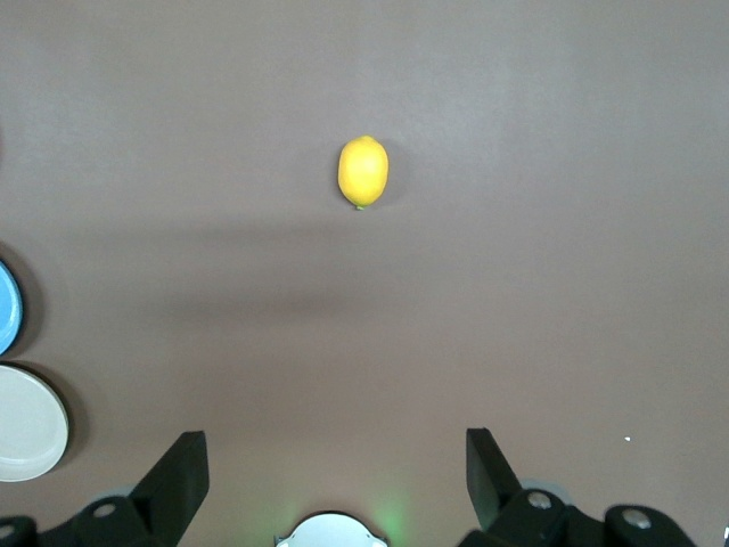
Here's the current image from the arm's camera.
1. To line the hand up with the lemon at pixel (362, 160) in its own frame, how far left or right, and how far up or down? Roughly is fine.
0.01m to the right, then 0.15m up
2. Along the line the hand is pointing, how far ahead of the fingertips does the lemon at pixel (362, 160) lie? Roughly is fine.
0.39m
